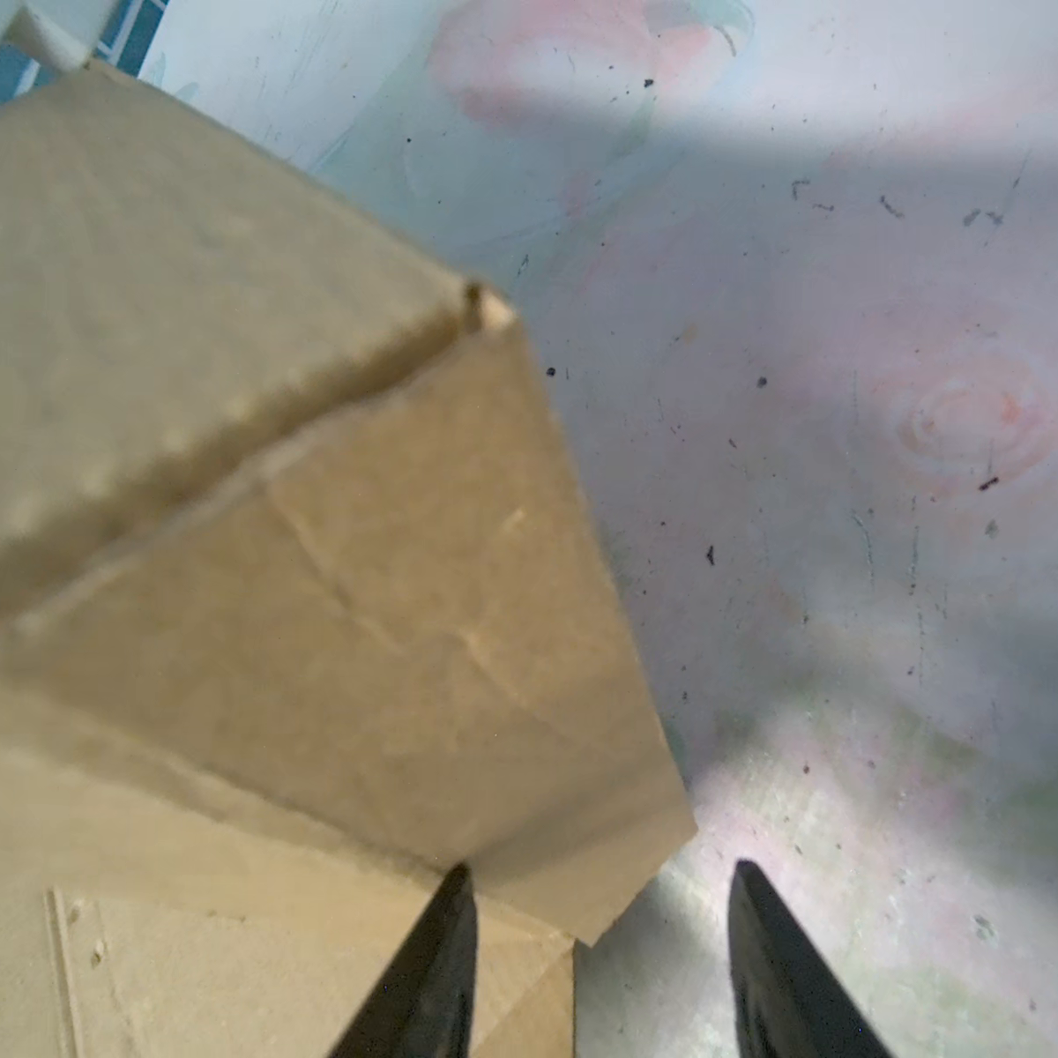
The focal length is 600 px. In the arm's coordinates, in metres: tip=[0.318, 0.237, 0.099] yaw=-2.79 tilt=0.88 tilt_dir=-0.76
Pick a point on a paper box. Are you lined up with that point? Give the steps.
Paper box: at (239, 519)
Where the gripper would land if it went straight down: (730, 829)
Gap right in the picture ≈ 0.008 m, after correcting for the viewing angle (in raw pixels, the point is left of the landing spot)
Gap up in the picture ≈ 0.036 m
Picture right, in the arm's axes = (cos(yaw), sin(yaw)) = (cos(-2.79), sin(-2.79)) = (-0.939, -0.344)
Picture up, in the arm's axes = (-sin(yaw), cos(yaw)) = (0.344, -0.939)
Move = gap right · picture right + gap up · picture up = 0.008 · (-0.939, -0.344) + 0.036 · (0.344, -0.939) = (0.005, -0.037) m
Target = tip + move = (0.318, 0.237) + (0.005, -0.037) = (0.323, 0.200) m
Distance to move = √(0.005² + (-0.037)²) = 0.037 m
Lined up (within 0.02 m)? 0.037 ≥ 0.02, so no
